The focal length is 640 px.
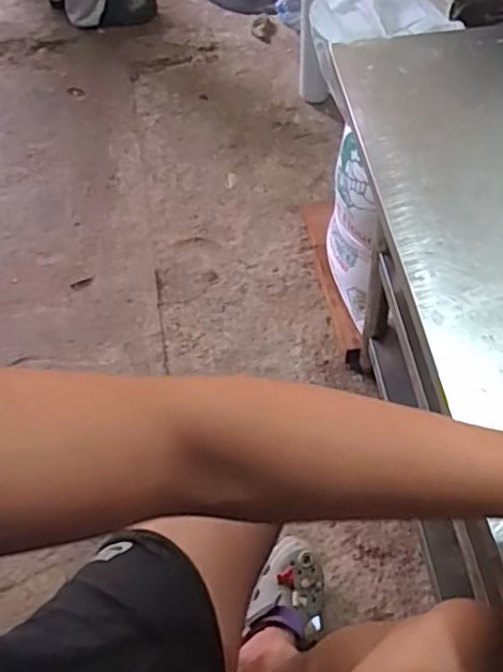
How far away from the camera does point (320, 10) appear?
3.287 feet

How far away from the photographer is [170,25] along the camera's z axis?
2.090 metres

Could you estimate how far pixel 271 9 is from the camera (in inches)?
81.85

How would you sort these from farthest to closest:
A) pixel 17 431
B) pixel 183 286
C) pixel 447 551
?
1. pixel 183 286
2. pixel 447 551
3. pixel 17 431

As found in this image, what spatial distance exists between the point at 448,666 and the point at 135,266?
115.1 cm

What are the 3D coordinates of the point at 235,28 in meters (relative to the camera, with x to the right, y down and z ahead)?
(-0.043, -1.019, 2.076)

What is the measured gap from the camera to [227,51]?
2022 millimetres

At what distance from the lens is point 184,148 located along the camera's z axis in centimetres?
174.5

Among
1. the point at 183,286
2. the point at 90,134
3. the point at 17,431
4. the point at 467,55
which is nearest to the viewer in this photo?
the point at 17,431

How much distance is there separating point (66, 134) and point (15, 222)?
0.985 feet

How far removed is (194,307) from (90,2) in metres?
1.112

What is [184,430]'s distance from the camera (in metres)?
0.373

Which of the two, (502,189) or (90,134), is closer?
(502,189)

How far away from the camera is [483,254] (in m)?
0.586

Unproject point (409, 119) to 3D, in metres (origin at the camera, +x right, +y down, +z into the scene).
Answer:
(0.180, -0.246, 0.688)

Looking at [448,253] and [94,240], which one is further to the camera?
[94,240]

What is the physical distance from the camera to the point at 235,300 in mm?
1524

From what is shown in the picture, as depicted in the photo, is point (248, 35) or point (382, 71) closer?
point (382, 71)

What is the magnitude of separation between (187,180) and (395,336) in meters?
0.782

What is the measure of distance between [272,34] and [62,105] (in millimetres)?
695

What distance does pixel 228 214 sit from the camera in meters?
1.637

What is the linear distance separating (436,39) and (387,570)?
92.2cm

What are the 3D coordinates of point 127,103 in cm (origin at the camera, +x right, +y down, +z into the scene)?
(-34.4, -67.7, 188.3)
